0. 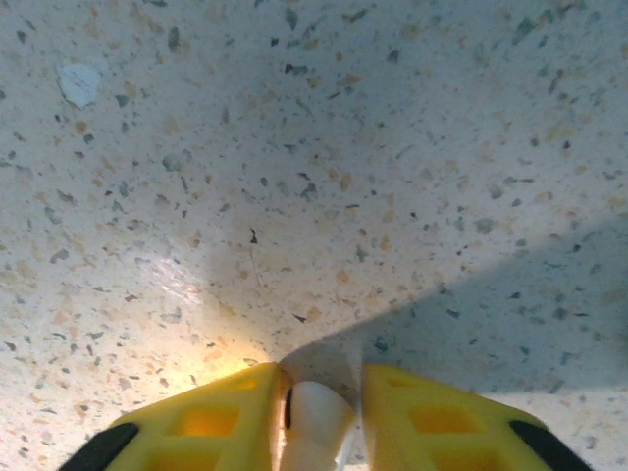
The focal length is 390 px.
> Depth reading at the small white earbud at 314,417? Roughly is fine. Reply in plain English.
It's 0.09 m away.
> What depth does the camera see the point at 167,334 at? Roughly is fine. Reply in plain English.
Roughly 0.09 m from the viewpoint.
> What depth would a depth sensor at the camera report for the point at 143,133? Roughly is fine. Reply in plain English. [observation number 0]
Around 0.07 m.
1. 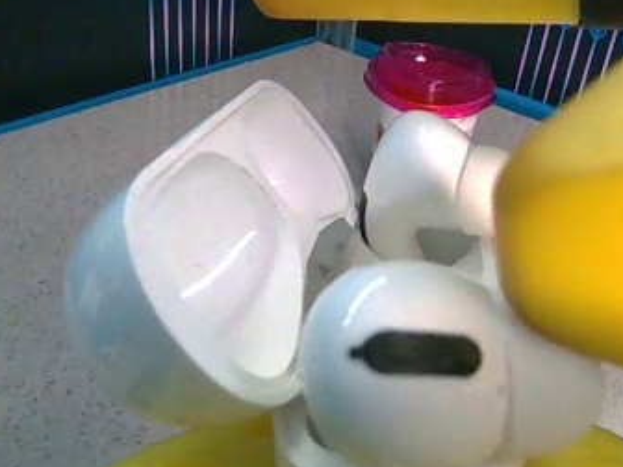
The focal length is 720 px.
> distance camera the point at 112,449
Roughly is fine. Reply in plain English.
Close to 0.35 m.
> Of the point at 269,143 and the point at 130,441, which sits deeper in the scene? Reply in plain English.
The point at 130,441 is farther.
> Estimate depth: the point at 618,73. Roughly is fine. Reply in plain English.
It's 0.04 m away.
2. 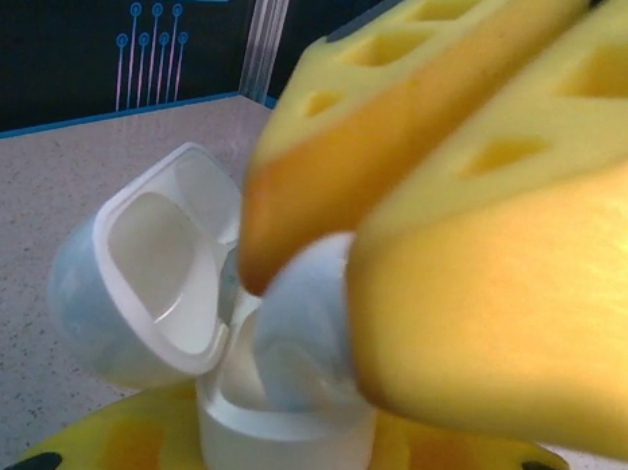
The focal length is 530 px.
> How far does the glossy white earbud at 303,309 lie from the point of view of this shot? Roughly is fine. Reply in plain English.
The camera is 0.05 m from the glossy white earbud at 303,309.
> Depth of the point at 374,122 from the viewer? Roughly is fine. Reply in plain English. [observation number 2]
Somewhere near 0.05 m.
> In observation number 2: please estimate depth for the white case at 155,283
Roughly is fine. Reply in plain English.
About 0.06 m from the camera.
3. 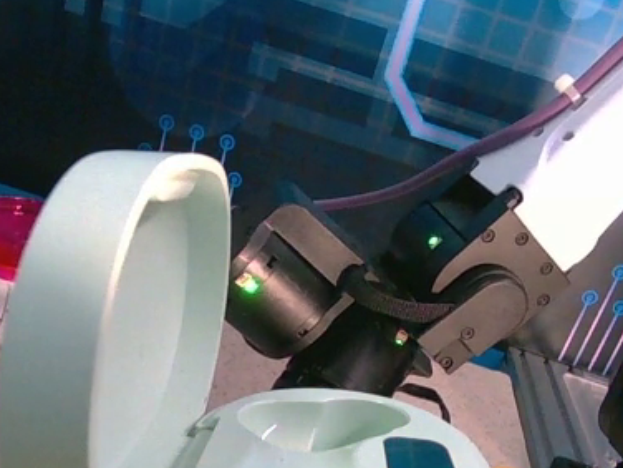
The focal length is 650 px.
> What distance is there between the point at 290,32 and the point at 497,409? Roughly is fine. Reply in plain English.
0.44 m or so.
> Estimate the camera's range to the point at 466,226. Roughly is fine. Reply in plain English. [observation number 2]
Roughly 0.03 m.
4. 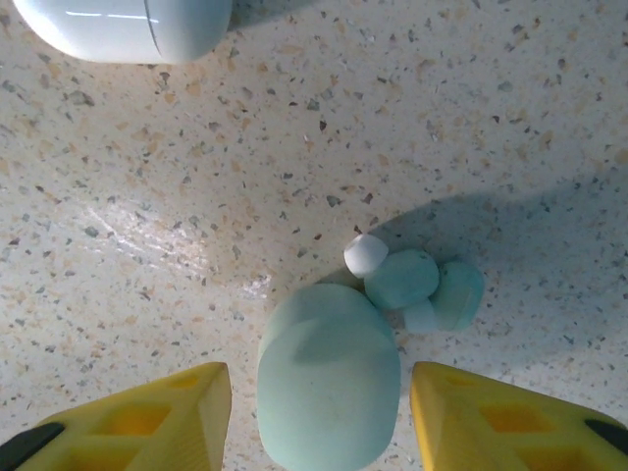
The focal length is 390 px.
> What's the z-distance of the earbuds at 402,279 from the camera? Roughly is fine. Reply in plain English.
0.11 m or so.
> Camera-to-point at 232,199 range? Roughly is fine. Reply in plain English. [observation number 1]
About 0.07 m.
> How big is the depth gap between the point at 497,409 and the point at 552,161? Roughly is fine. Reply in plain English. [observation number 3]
0.31 m farther.
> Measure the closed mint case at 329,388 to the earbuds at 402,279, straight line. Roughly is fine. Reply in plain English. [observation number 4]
It comes to 0.04 m.
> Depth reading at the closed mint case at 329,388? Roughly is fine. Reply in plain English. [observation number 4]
The closed mint case at 329,388 sits about 0.10 m away.
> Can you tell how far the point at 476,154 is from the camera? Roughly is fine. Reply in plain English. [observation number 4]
0.11 m or so.
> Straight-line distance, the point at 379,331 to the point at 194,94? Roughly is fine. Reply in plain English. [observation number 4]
0.08 m or so.
